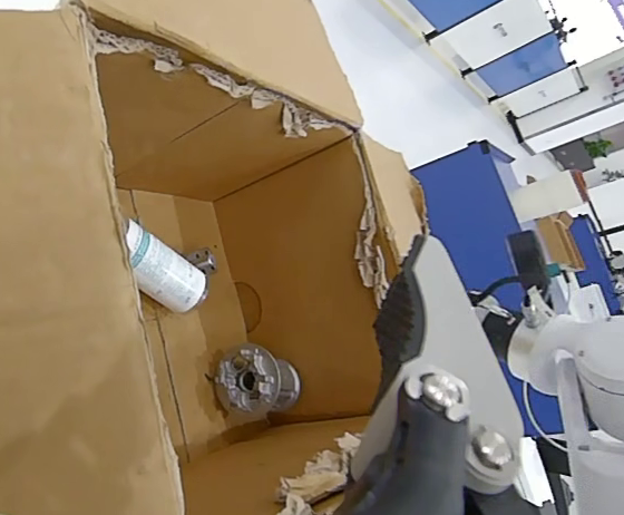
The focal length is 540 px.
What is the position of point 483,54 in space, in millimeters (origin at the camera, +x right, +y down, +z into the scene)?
(1686, -2049, 5895)

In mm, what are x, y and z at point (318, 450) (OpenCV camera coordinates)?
(3, 129, 381)

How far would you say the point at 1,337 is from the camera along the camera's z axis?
0.15 metres

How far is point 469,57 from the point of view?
19.348 ft

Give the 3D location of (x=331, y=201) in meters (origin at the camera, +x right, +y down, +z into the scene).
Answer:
(0.016, -0.047, 0.471)

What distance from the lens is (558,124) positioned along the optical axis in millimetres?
6702

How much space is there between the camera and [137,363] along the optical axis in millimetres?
173

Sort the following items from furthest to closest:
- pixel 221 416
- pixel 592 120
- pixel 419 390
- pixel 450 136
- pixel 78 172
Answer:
pixel 592 120 → pixel 450 136 → pixel 221 416 → pixel 78 172 → pixel 419 390

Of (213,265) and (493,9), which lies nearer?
(213,265)

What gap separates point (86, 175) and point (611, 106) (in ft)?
23.58

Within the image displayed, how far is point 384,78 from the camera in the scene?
158.45 inches

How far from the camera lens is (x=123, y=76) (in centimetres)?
25.6

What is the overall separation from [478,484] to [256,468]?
0.30 metres

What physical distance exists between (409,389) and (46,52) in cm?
17.3

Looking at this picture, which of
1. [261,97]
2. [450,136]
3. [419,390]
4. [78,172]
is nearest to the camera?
[419,390]

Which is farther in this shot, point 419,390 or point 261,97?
point 261,97

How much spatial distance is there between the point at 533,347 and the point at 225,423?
32.2 cm

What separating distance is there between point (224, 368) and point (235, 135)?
0.18 metres

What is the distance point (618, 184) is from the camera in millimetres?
6774

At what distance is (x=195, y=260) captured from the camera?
462 millimetres

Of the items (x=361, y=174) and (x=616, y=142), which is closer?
(x=361, y=174)

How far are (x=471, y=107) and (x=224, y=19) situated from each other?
19.853ft

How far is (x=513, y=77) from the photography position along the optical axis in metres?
6.27
